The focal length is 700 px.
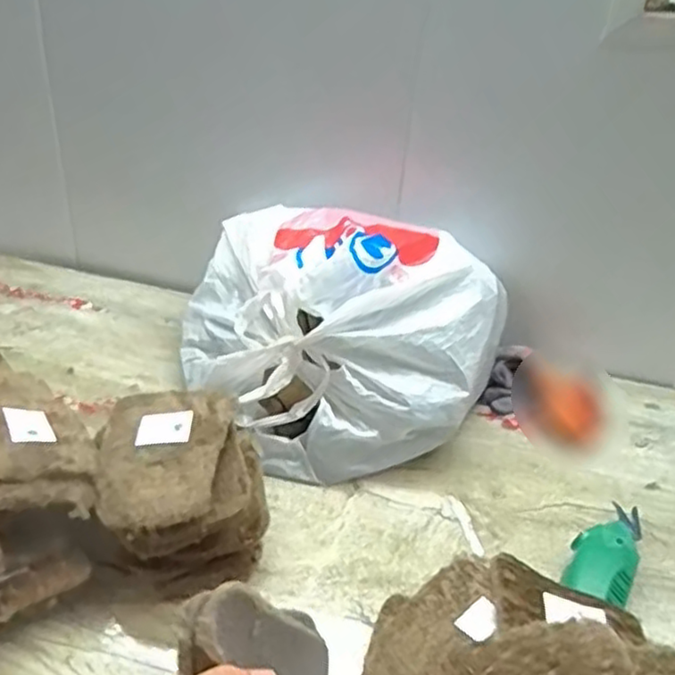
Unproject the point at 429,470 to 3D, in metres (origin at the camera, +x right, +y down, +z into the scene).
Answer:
(0.085, 0.122, 0.642)

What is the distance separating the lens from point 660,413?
740 millimetres

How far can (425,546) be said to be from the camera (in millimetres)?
572

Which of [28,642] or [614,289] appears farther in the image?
[614,289]

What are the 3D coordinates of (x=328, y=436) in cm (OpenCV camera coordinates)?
(-0.8, 8.5, 60.2)

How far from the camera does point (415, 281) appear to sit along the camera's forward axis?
24.84 inches

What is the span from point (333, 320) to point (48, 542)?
278mm

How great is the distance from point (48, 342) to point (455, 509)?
18.49 inches

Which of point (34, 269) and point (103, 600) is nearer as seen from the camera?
point (103, 600)

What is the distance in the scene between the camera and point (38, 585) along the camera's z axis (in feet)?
1.532

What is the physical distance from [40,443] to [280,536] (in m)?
0.199

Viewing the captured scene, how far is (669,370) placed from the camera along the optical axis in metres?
0.777

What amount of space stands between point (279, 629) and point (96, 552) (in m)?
0.176

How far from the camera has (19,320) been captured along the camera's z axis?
791 millimetres

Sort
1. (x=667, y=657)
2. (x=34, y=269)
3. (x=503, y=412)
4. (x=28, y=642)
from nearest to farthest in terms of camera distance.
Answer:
(x=667, y=657) < (x=28, y=642) < (x=503, y=412) < (x=34, y=269)

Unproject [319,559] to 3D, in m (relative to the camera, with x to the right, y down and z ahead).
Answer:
(-0.014, 0.174, 0.551)

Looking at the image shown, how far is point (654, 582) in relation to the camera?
560mm

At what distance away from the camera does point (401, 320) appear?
0.634m

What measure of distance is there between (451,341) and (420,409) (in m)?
0.067

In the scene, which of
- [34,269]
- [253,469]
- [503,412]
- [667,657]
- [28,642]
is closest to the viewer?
[667,657]

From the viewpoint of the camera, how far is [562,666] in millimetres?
382

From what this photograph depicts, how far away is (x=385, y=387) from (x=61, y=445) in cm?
26.4

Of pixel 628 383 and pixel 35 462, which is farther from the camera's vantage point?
pixel 628 383
